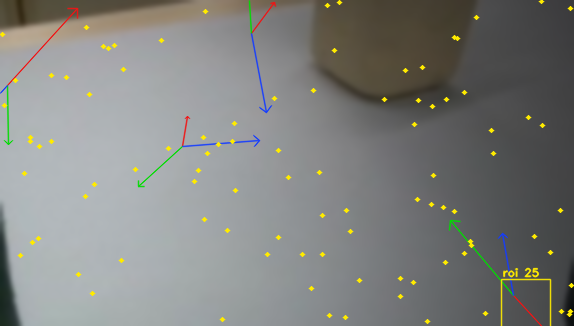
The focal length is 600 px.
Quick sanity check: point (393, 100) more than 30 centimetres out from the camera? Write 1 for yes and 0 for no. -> 1
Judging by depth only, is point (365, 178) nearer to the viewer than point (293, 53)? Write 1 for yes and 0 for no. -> 1
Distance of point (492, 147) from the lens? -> 35.8 centimetres
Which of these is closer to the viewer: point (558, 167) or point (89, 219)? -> point (89, 219)
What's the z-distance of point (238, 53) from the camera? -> 43.4 centimetres
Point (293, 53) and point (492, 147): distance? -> 15.9 centimetres
